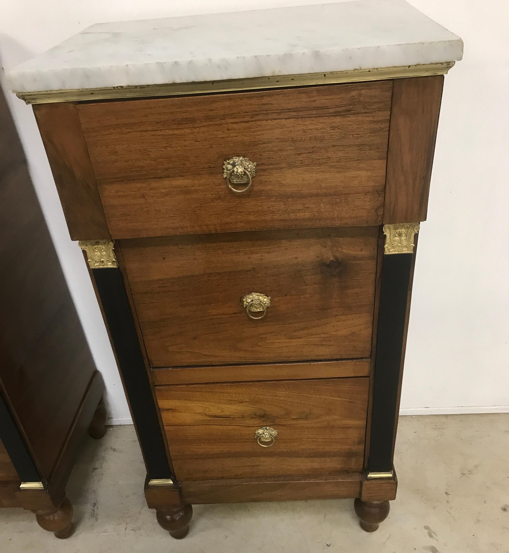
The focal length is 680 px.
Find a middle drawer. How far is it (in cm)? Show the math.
Location: (238, 269)
Edges: (134, 300), (373, 291)
Size in pixels = √((373 − 134)² + (300 − 291)²) = 239 px
Real size ≈ 32.2 cm
Depth = focal length × real size / size in pixels = 680 × 32.2 / 239 = 91.6 cm
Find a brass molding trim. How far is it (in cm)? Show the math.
Location: (235, 84)
Edges: (16, 94), (450, 64)
Size in pixels = √((450 − 16)² + (94 − 64)²) = 435 px
Real size ≈ 49.6 cm
Depth = focal length × real size / size in pixels = 680 × 49.6 / 435 = 77.5 cm
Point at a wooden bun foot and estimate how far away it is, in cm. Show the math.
Location: (57, 520)
Edges: (37, 521), (72, 519)
Size in pixels = √((72 − 37)² + (521 − 519)²) = 35 px
Real size ≈ 6.0 cm
Depth = focal length × real size / size in pixels = 680 × 6.0 / 35 = 116.6 cm
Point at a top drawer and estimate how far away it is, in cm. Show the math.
Location: (256, 128)
Edges: (95, 167), (384, 152)
Size in pixels = √((384 − 95)² + (167 − 152)²) = 289 px
Real size ≈ 34.7 cm
Depth = focal length × real size / size in pixels = 680 × 34.7 / 289 = 81.6 cm
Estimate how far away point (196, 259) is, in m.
0.895
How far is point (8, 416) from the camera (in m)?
1.040
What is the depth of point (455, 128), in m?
1.107
